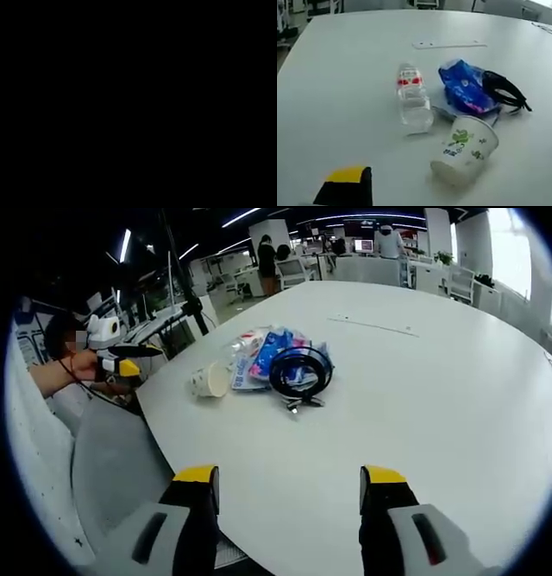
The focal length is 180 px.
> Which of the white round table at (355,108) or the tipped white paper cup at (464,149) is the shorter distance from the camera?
the tipped white paper cup
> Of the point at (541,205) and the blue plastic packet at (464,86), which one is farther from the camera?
the blue plastic packet at (464,86)
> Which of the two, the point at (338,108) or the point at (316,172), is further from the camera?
the point at (338,108)
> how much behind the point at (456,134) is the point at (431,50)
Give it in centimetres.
around 33.4 centimeters
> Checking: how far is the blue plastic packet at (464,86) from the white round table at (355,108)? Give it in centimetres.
around 22.3 centimeters
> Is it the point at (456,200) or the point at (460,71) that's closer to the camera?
the point at (456,200)
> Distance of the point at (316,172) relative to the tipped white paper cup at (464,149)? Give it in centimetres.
around 21.8 centimeters
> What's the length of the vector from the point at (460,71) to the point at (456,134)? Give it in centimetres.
around 18.5 centimeters
